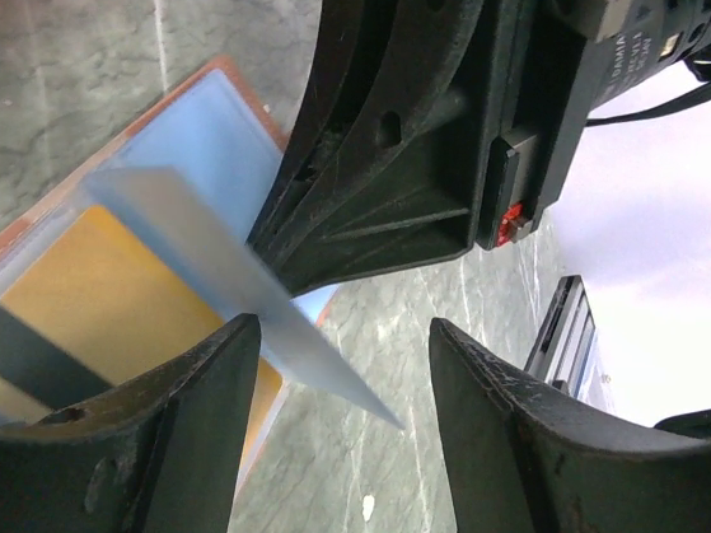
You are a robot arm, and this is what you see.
what is distance of pixel <552, 339> to the camera
Tell me briefly. In camera coordinates, pixel <552, 339> has a depth of 505 mm.
what is distance of pixel <80, 122> to the camera
Tell me briefly. In camera coordinates, pixel <80, 122> has a depth of 145 mm.
what is distance of pixel <238, 321> to the camera
Tell me briefly. In camera coordinates, pixel <238, 321> has a depth of 137 mm.
what is distance of pixel <438, 154> to the camera
Tell me briefly. In camera coordinates, pixel <438, 154> has a depth of 150 mm.
what is distance of pixel <394, 219> to the camera
Tell me briefly. In camera coordinates, pixel <394, 219> has a depth of 155 mm.
what is distance of pixel <368, 20> to the camera
Tell me briefly. In camera coordinates, pixel <368, 20> has a depth of 120 mm.
If I drew a straight line from pixel <394, 219> to pixel <368, 20>, how long would it be? Tell me briefly. The Euclidean distance from pixel <394, 219> to pixel <368, 20> measures 57 mm.
